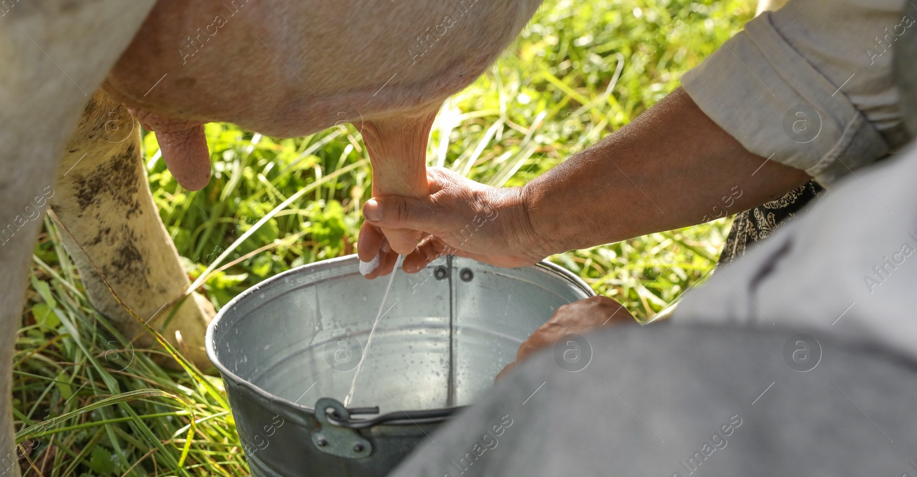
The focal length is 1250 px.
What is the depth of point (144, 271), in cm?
113.8
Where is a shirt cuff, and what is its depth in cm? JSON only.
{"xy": [782, 106], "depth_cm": 88.8}
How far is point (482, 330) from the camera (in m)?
1.15
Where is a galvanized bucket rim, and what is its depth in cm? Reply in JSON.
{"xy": [296, 270], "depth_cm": 106.2}
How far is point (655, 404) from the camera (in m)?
0.64
